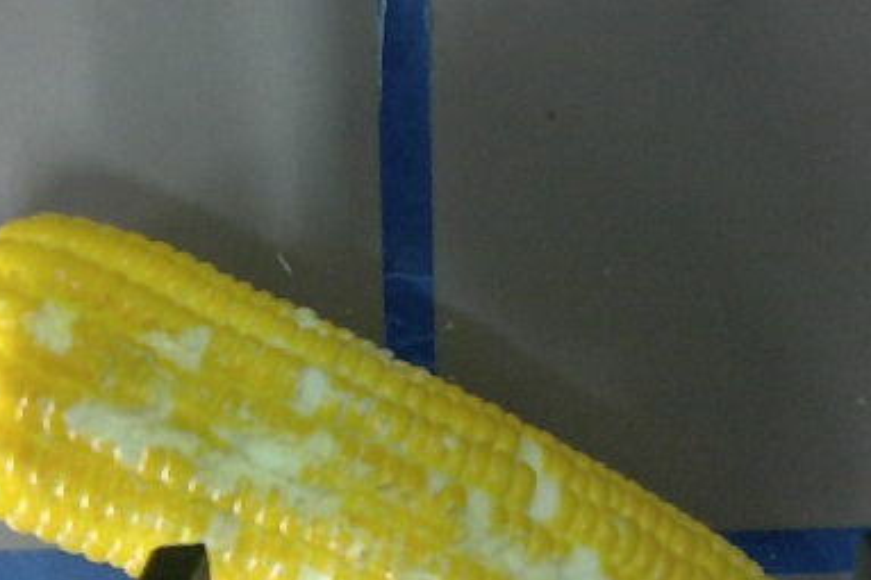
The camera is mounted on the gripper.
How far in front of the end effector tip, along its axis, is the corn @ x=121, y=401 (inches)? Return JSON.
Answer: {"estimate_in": 0.2}
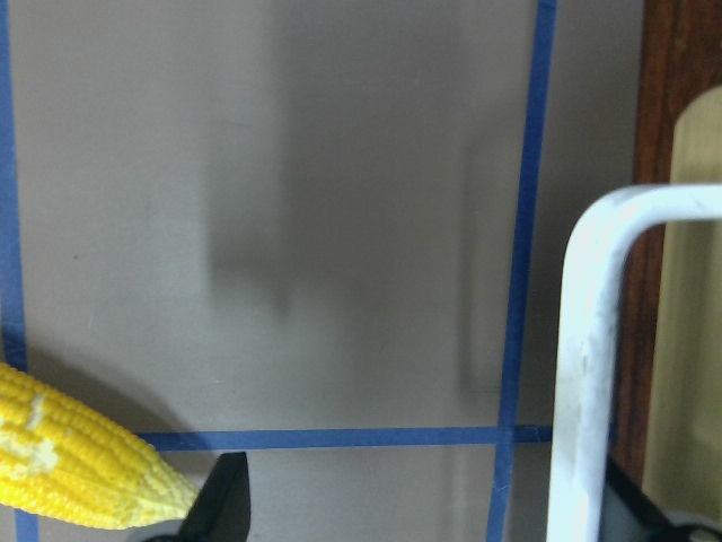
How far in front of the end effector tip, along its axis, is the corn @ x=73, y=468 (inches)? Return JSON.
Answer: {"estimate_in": 2.0}
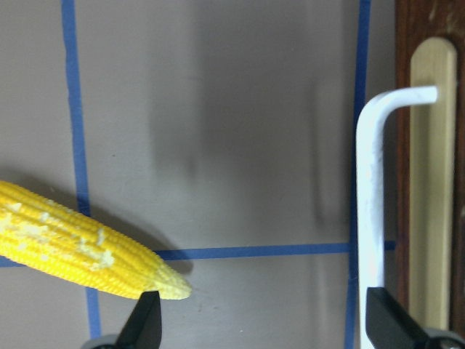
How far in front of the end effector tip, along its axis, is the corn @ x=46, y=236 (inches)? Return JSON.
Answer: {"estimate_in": 3.4}
